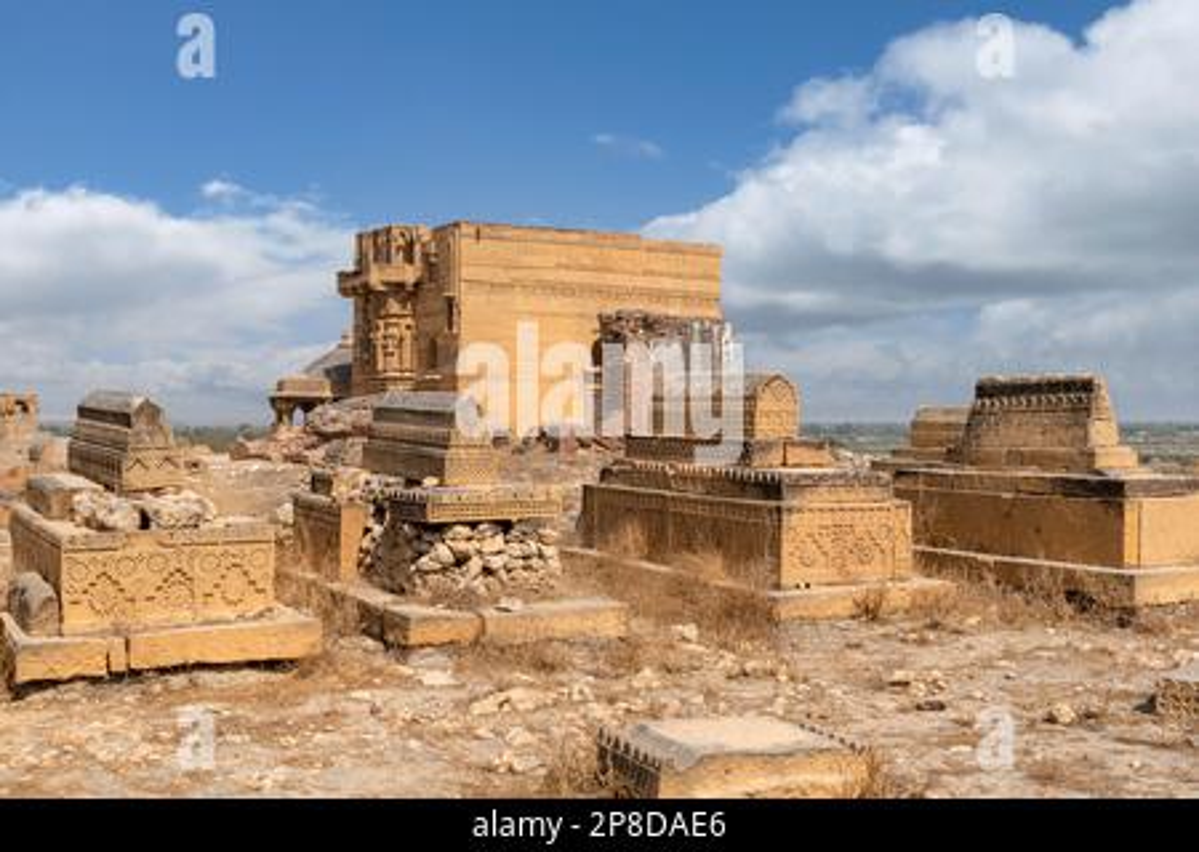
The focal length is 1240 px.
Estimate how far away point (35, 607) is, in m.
6.816
